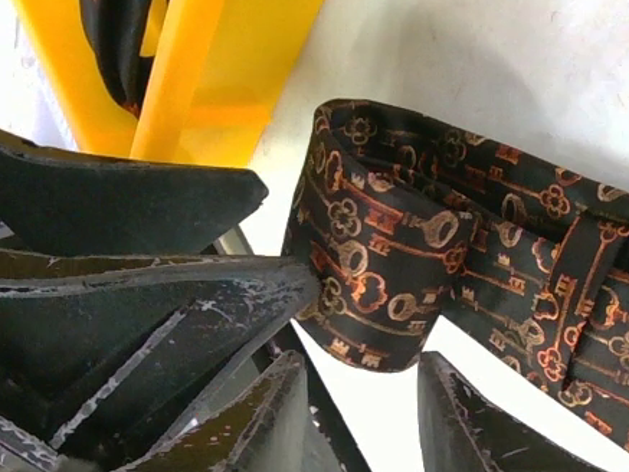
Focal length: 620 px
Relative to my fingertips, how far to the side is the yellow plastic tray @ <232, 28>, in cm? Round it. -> Left: 4 cm.
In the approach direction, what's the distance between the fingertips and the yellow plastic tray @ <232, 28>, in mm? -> 115 mm.
